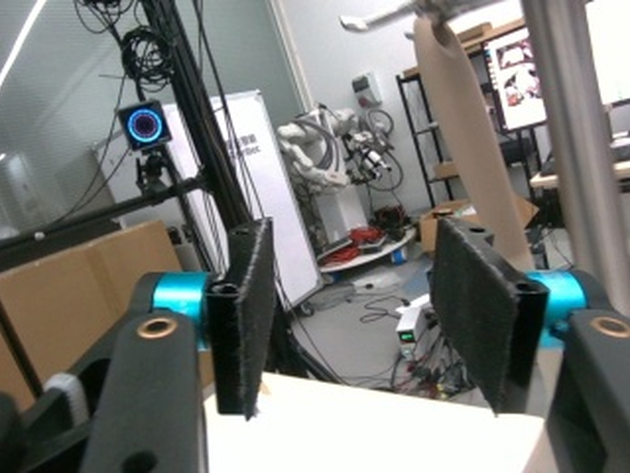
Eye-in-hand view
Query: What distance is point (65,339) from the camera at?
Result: It's roughly 1.73 m from the lens.
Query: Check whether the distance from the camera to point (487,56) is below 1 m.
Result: No
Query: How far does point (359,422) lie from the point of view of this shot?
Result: Around 0.54 m.
